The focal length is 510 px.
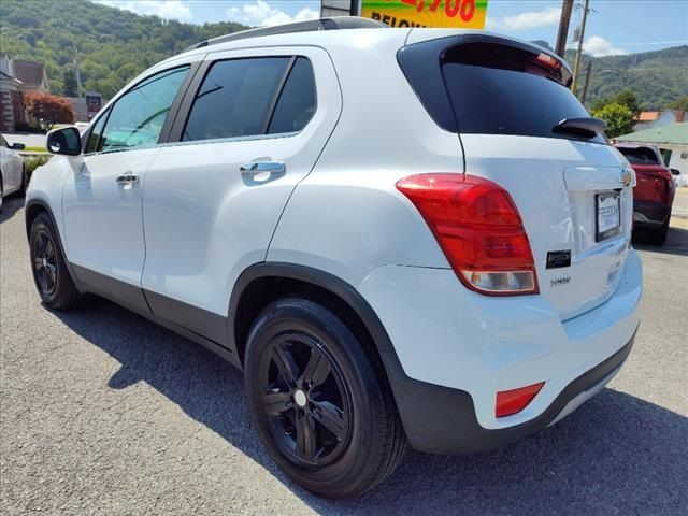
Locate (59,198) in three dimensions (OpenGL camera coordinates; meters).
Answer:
(-2.02, 0.42, -3.63)

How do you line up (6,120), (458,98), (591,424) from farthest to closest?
(6,120)
(591,424)
(458,98)

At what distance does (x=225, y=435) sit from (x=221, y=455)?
0.53 ft

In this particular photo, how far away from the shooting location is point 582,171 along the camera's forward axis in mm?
1902

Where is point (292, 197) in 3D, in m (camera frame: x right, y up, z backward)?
(-0.20, 0.24, -1.99)

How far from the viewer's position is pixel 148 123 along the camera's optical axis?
302cm

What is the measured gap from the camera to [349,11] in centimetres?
887

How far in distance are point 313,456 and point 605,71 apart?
153 feet

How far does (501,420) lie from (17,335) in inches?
135

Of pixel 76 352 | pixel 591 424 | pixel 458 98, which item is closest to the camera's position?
pixel 458 98

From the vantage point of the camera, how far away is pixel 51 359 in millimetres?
3309

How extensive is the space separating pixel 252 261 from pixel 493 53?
1292mm

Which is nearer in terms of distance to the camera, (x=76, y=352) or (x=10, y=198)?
(x=76, y=352)

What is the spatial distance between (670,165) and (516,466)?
54976 mm

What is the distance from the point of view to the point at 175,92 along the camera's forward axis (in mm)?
2838

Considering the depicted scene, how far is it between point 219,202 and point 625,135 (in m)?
61.3

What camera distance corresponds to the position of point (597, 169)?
6.55ft

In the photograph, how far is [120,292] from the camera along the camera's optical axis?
3.16 meters

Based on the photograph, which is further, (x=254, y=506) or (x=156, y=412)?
(x=156, y=412)

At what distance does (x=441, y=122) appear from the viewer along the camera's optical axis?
1755 millimetres

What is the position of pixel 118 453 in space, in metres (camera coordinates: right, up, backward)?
(-1.05, -0.91, -2.39)

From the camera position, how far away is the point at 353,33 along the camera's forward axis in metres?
2.11

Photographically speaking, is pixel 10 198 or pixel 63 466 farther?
pixel 10 198
